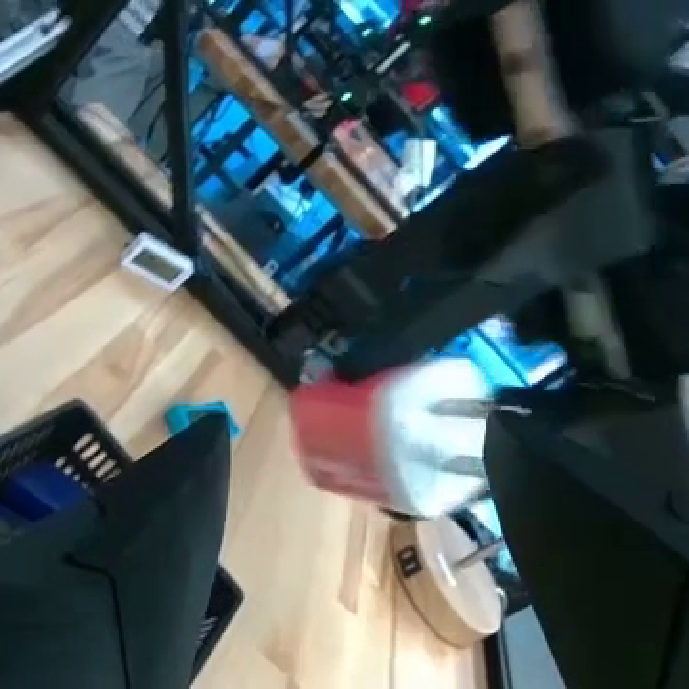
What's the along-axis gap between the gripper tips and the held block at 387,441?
13 mm
